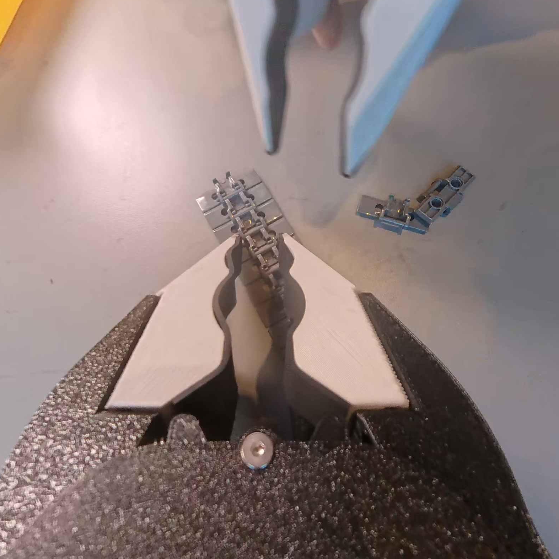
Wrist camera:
how far between the spot at pixel (489, 527) and the spot at pixel (534, 167)
Measure in m. Just the number.
Answer: 0.188
which is nearer, the spot at pixel (528, 56) or the spot at pixel (489, 527)
Answer: spot at pixel (489, 527)
I want to know how far the spot at pixel (508, 227) is from the spot at pixel (168, 161). Measure in m. Just the number.
Answer: 0.194
Next, the distance between the spot at pixel (48, 214) and the spot at pixel (495, 384). Measure in m. Just the number.
Answer: 0.252
Determine whether the spot at pixel (534, 167) is located at a distance greater than 0.1 metres from the camera.
Answer: Yes.
Depth of the spot at pixel (495, 384) from the viewer, in m? Just the number.
Answer: 0.140
Guess how far the spot at pixel (508, 227) is from the lens. Measure in m. Just the number.
Answer: 0.158
Where along the depth axis is the spot at pixel (168, 161), counting from the camera, in m? Just the number.
Answer: 0.168
